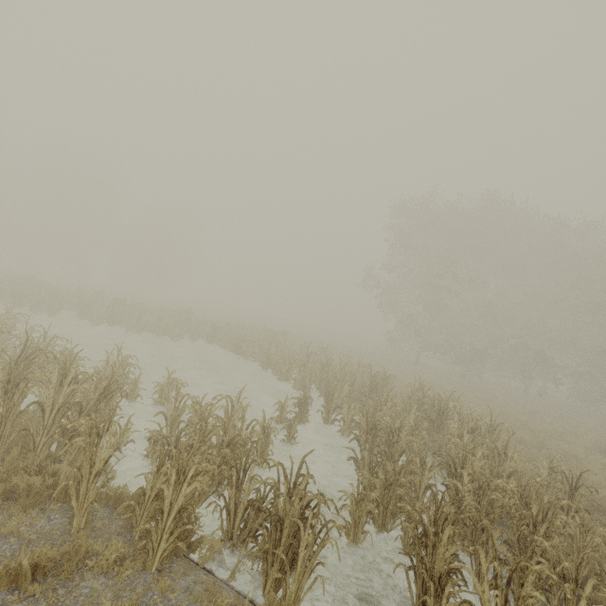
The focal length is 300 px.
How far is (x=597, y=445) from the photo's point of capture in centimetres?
1418

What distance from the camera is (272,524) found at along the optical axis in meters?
4.38

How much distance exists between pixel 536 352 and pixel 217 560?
2729 centimetres

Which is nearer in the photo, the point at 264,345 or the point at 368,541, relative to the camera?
the point at 368,541

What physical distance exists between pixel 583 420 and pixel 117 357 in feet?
94.1

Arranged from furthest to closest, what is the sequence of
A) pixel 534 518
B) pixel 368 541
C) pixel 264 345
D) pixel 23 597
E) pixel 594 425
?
pixel 594 425 > pixel 264 345 > pixel 368 541 > pixel 534 518 > pixel 23 597

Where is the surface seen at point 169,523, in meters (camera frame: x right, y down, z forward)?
(-1.71, 2.83, 3.90)

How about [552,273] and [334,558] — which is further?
[552,273]

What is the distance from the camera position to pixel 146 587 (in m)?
3.61

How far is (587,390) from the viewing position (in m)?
24.2

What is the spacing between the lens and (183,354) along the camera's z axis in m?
18.4

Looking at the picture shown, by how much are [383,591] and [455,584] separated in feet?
4.16

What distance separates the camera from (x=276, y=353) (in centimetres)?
1723

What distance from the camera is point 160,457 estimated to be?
14.8ft

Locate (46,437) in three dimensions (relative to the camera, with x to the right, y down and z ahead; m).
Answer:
(-4.47, 2.36, 5.29)

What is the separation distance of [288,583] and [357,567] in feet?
6.38

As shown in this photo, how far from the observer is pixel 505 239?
2872 centimetres

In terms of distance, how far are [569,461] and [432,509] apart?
37.6ft

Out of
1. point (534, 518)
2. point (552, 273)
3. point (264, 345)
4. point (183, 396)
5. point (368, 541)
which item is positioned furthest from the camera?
point (552, 273)

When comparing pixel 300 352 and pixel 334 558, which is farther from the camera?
pixel 300 352
